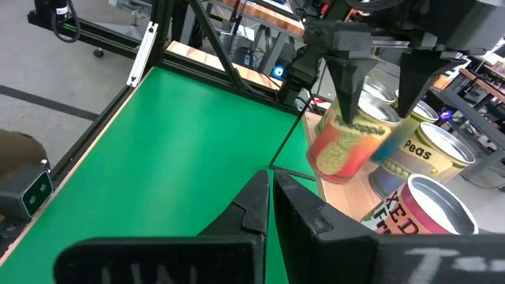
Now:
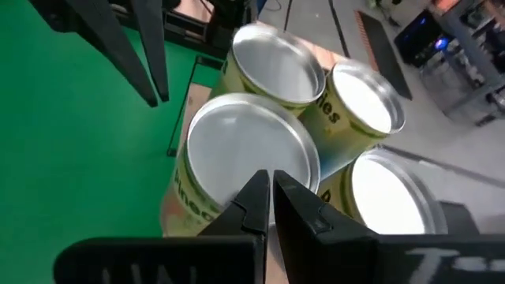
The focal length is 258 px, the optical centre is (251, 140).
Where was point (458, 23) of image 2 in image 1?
[457, 98]
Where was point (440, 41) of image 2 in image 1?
[444, 113]
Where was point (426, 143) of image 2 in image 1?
hidden
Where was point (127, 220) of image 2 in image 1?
hidden
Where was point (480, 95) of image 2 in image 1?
[495, 160]
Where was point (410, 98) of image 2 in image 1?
hidden
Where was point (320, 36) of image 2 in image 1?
hidden
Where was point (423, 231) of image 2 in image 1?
[459, 157]
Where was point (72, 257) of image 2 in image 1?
on the gripper
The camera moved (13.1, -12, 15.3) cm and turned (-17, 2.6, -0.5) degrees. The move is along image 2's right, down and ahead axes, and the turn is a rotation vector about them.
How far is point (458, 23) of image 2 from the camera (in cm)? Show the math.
Match in image 1: (457, 98)
Lens distortion: small
Without the rotation = (457, 98) rotated by (17, -2.6, 0.5) degrees = (458, 18)
Shift in y = 18 - 23 = -5 px, too small to triangulate
Estimated depth ≈ 287.2 cm
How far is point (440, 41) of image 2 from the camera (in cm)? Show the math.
Match in image 1: (444, 113)
Lens distortion: small
Without the rotation = (444, 113) rotated by (17, -2.6, 0.5) degrees = (441, 35)
Shift in y = 35 - 41 = -6 px, too small to triangulate
Estimated depth ≈ 283.6 cm
